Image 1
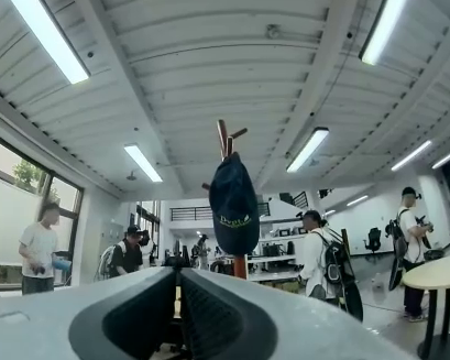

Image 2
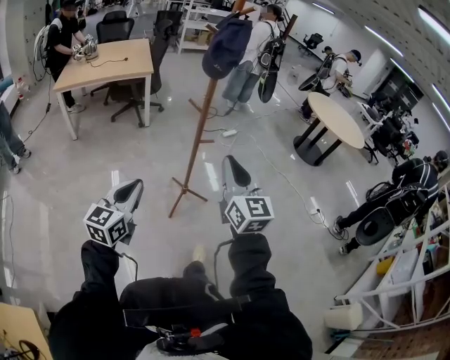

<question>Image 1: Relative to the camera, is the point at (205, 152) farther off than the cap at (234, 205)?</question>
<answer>Yes.</answer>
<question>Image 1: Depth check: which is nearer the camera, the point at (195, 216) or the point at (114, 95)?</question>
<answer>The point at (114, 95).</answer>
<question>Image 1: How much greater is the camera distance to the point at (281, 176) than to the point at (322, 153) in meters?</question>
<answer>~0.81 m.</answer>
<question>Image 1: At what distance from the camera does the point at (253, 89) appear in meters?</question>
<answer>~1.84 m.</answer>
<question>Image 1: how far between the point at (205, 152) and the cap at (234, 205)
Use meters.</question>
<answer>~2.57 m.</answer>
